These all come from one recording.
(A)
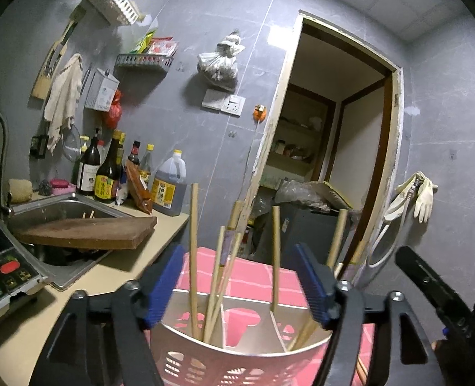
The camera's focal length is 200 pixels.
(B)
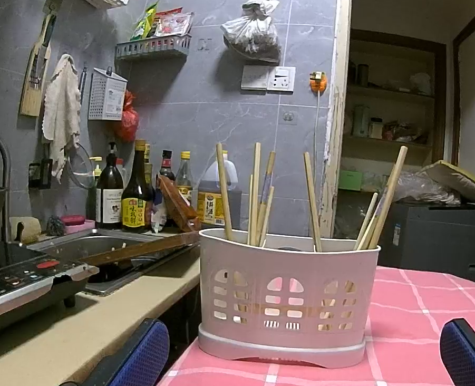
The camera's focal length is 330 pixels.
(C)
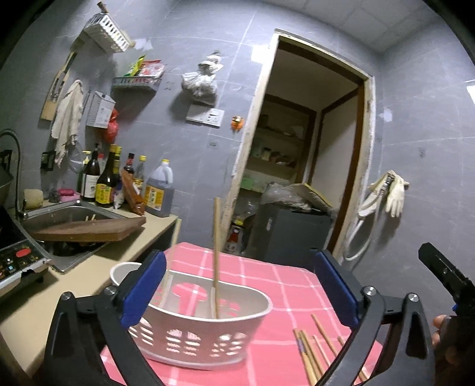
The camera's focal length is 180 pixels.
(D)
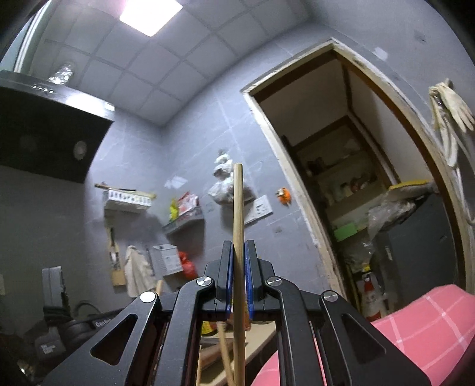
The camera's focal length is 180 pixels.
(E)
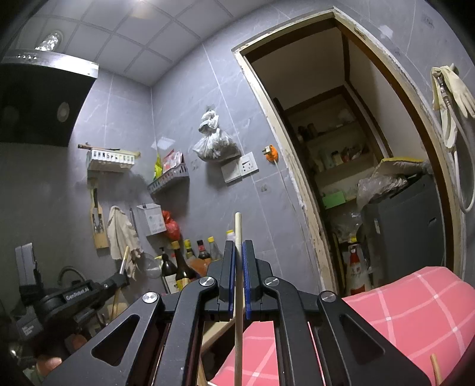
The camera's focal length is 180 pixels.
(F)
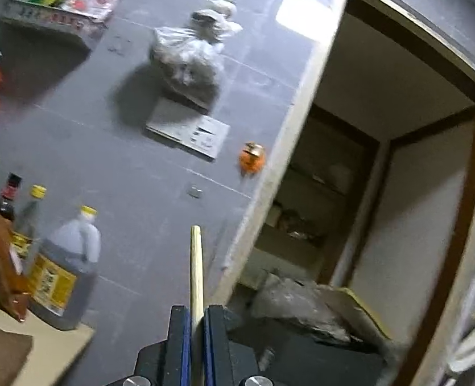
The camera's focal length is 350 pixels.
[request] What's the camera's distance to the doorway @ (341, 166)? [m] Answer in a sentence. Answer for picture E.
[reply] Measured from the camera, the doorway @ (341, 166) is 1.699 m away.
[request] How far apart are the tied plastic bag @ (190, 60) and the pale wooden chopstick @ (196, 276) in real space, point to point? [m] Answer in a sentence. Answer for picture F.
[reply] The vector from the tied plastic bag @ (190, 60) to the pale wooden chopstick @ (196, 276) has a length of 0.655 m.
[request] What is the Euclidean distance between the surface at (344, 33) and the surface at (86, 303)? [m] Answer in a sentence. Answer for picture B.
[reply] As the crow flies, the surface at (344, 33) to the surface at (86, 303) is 1.044 m.
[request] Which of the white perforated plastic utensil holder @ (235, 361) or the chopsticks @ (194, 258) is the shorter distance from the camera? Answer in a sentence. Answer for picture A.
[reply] Checking the white perforated plastic utensil holder @ (235, 361) against the chopsticks @ (194, 258), the one with less depth is the white perforated plastic utensil holder.
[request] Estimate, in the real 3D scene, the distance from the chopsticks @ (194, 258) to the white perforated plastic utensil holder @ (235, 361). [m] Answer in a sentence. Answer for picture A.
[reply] The distance separating the chopsticks @ (194, 258) and the white perforated plastic utensil holder @ (235, 361) is roughly 0.101 m.
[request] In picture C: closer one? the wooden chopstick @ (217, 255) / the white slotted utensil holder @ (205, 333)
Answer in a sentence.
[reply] Out of the wooden chopstick @ (217, 255) and the white slotted utensil holder @ (205, 333), closest to the camera is the white slotted utensil holder.
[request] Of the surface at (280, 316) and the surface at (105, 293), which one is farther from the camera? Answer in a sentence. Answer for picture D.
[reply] For the surface at (105, 293) versus the surface at (280, 316), the deeper object is the surface at (105, 293).
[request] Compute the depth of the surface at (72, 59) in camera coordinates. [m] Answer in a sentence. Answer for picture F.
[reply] The camera sees the surface at (72, 59) at a depth of 0.745 m.
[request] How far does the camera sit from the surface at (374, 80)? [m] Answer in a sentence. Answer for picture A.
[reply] From the lens, the surface at (374, 80) is about 1.214 m away.
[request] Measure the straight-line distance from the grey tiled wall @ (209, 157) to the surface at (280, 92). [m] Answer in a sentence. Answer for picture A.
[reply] The estimated distance from the surface at (280, 92) to the grey tiled wall @ (209, 157) is 0.431 m.
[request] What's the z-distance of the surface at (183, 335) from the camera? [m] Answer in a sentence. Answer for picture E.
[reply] The surface at (183, 335) appears at a camera distance of 0.045 m.
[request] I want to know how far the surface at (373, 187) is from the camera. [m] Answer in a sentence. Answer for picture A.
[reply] The depth of the surface at (373, 187) is 0.947 m.
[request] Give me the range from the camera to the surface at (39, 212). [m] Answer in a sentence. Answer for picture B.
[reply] The surface at (39, 212) sits 0.783 m from the camera.
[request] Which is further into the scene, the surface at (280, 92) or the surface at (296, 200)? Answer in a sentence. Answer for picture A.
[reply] Of the surface at (280, 92) and the surface at (296, 200), the one sitting further away is the surface at (296, 200).
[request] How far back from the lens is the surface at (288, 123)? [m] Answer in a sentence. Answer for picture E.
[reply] Relative to the camera, the surface at (288, 123) sits at a depth of 1.531 m.
